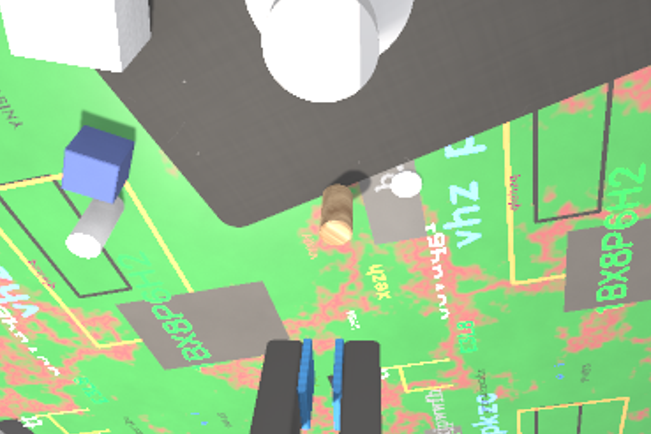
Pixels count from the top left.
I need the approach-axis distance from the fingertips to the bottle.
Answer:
51 millimeters
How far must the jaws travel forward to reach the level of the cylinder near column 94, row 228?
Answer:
196 millimeters
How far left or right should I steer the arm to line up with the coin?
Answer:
38 millimeters to the right
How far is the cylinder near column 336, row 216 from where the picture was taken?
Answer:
351 millimeters
